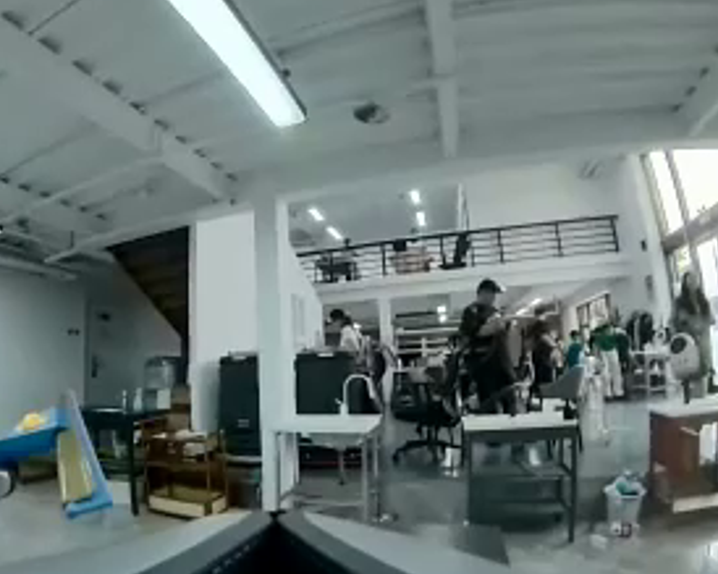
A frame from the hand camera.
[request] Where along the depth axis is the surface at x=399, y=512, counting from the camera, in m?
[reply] 2.84
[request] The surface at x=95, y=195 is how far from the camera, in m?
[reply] 3.34
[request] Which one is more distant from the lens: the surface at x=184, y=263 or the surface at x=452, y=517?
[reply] surface at x=184, y=263
